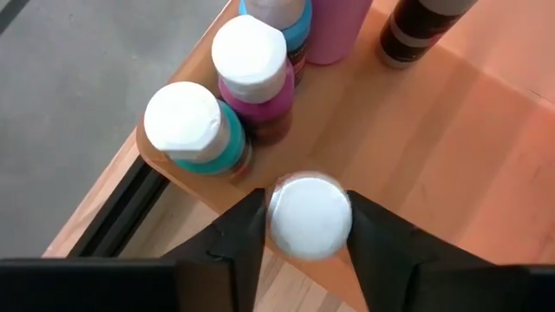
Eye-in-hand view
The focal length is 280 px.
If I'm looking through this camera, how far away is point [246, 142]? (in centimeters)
13.7 centimeters
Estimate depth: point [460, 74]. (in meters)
0.197 meters
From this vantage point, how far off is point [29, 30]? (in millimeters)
1064 millimeters
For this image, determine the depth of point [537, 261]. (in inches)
7.0 inches
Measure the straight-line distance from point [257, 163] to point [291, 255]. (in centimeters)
10.9 centimeters
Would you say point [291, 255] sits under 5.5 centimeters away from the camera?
No
